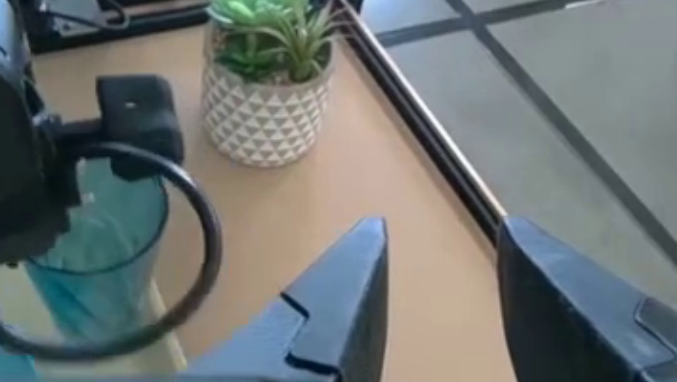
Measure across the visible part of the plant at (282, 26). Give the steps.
Physical size ≈ 11.3 cm
Opposite edges: (222, 26), (336, 26)
Size in pixels = 336 - 222 = 114 px
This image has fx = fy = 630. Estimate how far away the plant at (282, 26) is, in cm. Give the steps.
Distance = focal length * physical size / size in pixels = 630 * 11.3 / 114 = 62.4 cm
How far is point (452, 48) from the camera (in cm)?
247.4
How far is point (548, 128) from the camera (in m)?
2.302
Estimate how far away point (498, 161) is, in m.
2.140
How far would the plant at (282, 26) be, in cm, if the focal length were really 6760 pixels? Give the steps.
Distance = focal length * physical size / size in pixels = 6760 * 11.3 / 114 = 670.1 cm
